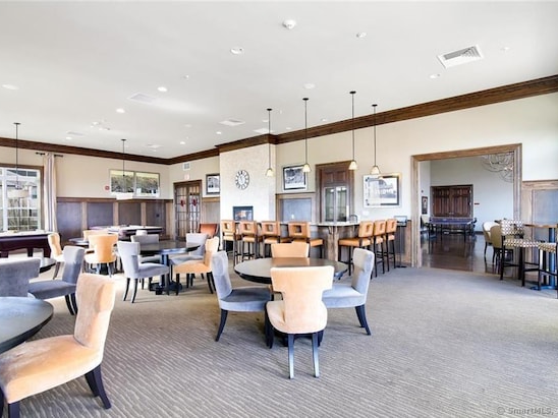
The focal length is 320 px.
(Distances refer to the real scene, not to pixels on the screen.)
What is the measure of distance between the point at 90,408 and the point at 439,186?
675 inches

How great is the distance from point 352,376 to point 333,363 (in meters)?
0.25

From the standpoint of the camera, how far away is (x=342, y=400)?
7.56ft

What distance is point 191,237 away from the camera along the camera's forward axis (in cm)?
604

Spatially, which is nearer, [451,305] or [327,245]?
[451,305]

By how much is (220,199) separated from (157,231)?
2.56 meters

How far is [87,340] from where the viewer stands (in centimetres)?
217

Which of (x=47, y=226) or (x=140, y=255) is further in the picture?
(x=47, y=226)

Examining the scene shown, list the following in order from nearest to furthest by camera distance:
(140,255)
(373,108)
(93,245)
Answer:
(140,255), (93,245), (373,108)

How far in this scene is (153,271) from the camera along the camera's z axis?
495cm

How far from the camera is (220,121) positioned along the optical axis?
8.06m

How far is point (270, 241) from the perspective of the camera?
266 inches

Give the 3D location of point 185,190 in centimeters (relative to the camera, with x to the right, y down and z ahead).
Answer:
(-386, -76, 1315)

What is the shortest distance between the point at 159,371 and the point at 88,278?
3.48 feet

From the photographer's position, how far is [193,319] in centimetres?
405

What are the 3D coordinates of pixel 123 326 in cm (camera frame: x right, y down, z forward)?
(-188, 143, 384)

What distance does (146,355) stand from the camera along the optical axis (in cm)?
308

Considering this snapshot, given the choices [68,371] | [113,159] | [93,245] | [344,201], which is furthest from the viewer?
[113,159]

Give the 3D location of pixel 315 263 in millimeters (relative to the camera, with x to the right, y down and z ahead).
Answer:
(394, 599, 3478)

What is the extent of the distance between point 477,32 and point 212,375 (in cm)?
496

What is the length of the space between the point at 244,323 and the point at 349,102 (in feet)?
16.4

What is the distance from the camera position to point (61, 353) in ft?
6.78

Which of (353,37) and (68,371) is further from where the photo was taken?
(353,37)
